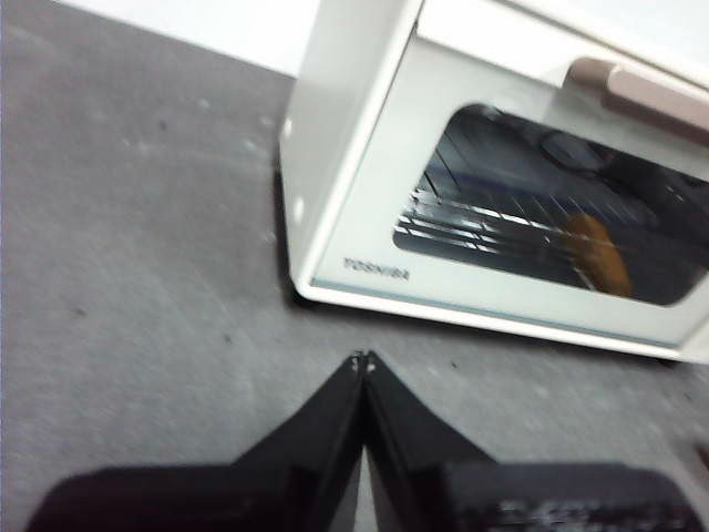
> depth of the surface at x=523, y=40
approximately 21.5 centimeters
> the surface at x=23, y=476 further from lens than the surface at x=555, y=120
no
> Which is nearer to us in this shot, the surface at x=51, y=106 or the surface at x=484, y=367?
the surface at x=484, y=367
